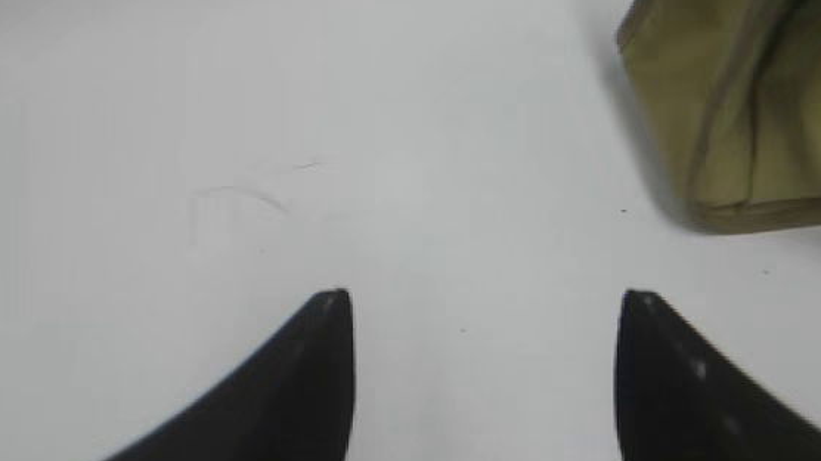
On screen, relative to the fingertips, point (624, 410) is lower.
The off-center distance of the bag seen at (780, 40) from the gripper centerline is 13.8 centimetres to the right.
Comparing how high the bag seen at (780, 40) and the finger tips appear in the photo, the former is higher.
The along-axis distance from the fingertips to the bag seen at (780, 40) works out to 23.4 centimetres.
